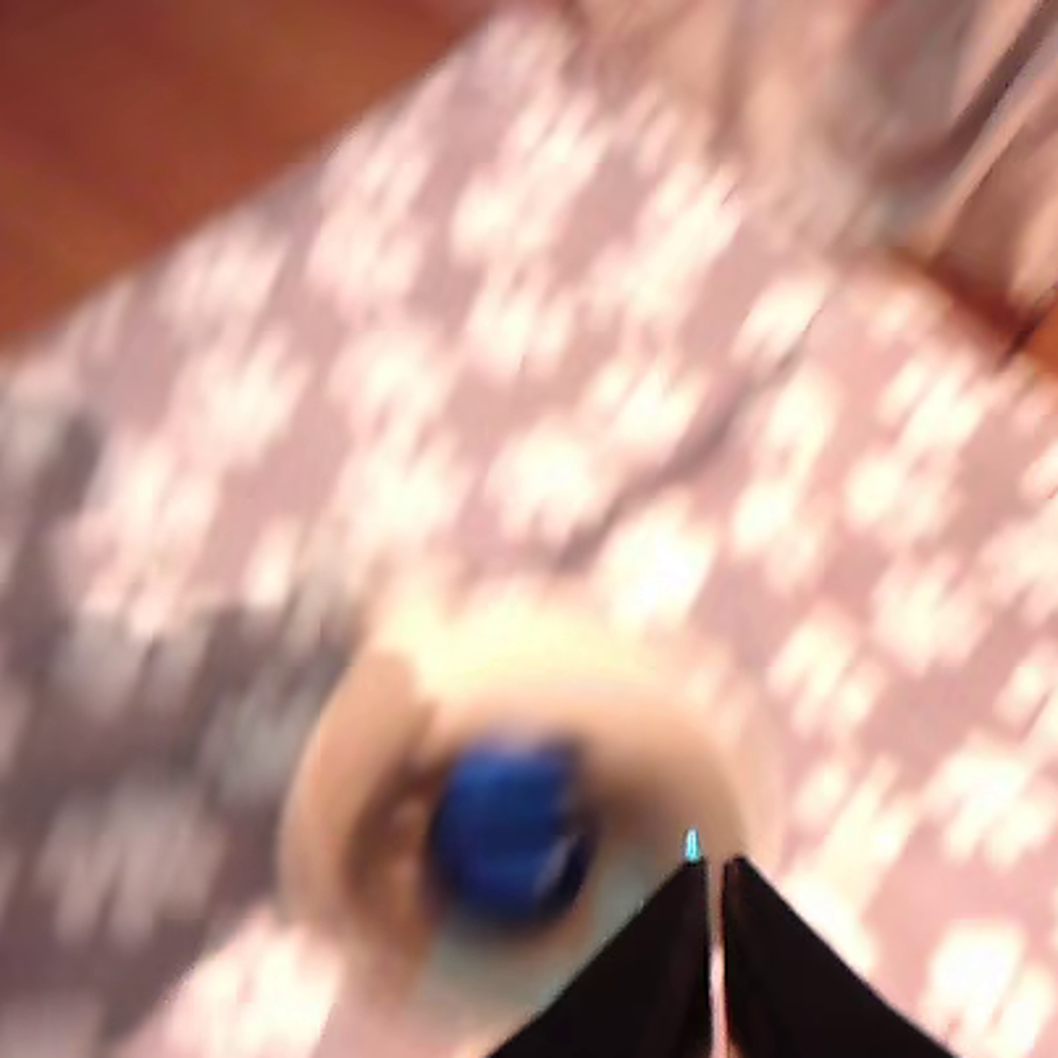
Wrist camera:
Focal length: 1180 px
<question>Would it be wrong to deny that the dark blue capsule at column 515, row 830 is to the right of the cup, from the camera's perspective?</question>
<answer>yes</answer>
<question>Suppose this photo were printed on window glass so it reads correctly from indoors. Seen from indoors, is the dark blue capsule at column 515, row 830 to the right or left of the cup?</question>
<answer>right</answer>
